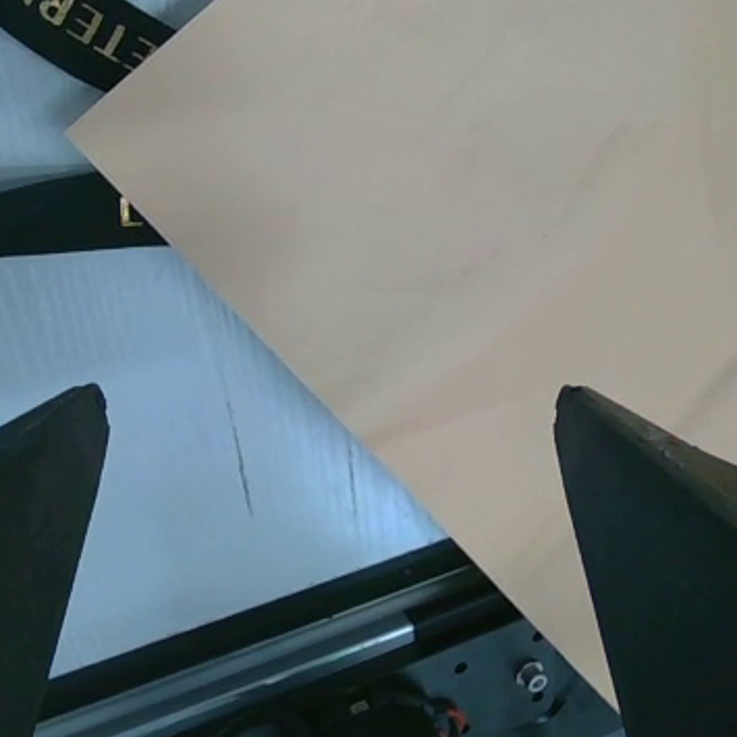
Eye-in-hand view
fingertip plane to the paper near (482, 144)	13 centimetres
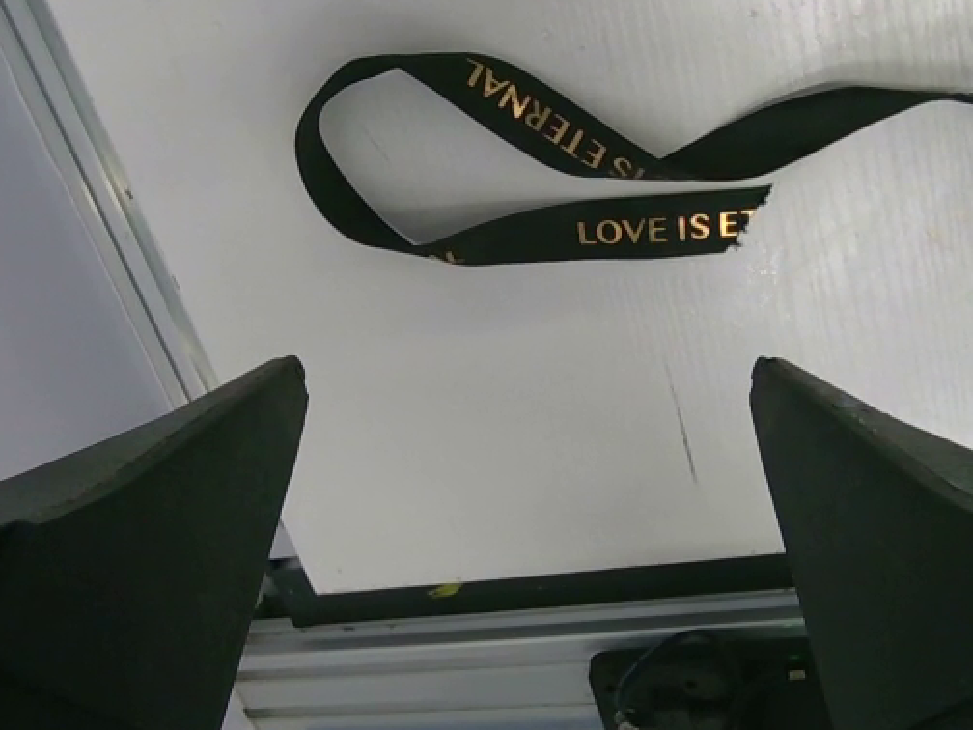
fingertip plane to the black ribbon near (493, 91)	14 centimetres
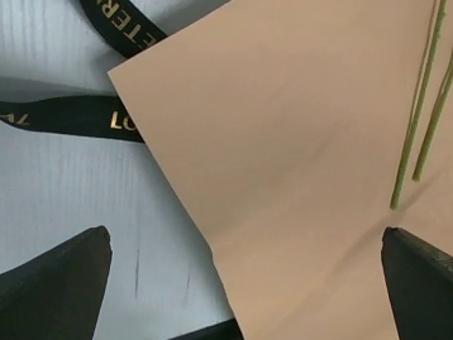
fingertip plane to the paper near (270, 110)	16 centimetres
